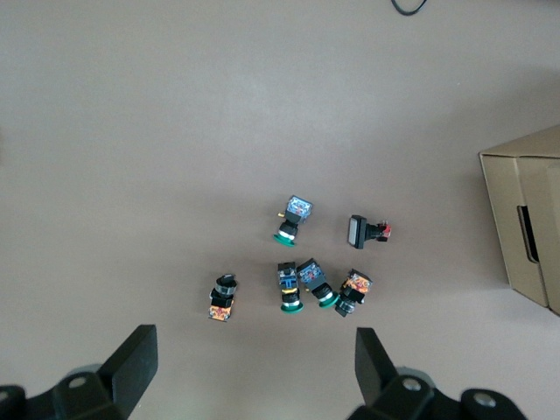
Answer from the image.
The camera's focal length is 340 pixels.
Query: How much approach distance remains between the fingertips and the cardboard box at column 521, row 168?
Result: Roughly 286 millimetres.
Query: Sideways distance, fingertips to the cardboard box?
Result: 329 millimetres right.
